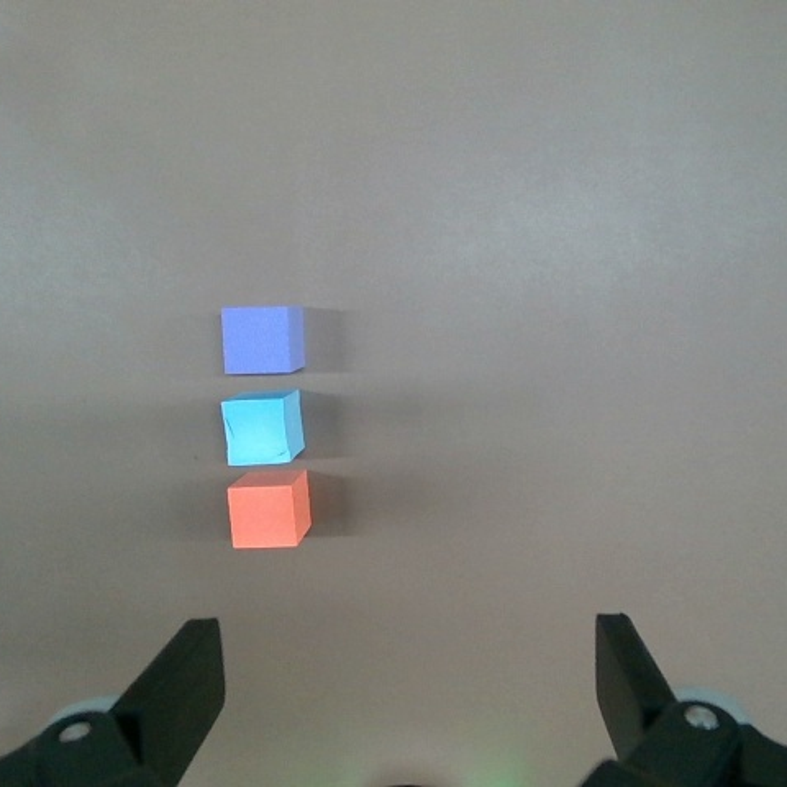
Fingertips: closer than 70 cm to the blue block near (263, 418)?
yes
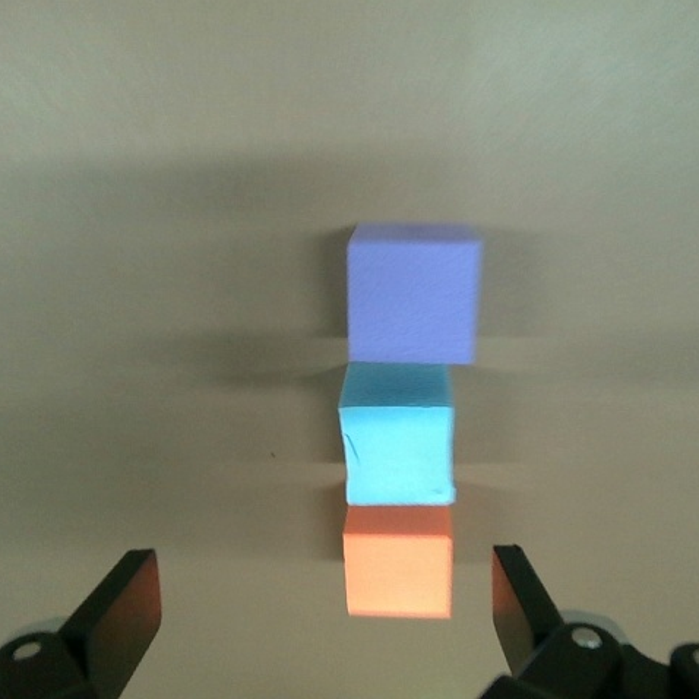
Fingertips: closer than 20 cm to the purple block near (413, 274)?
yes
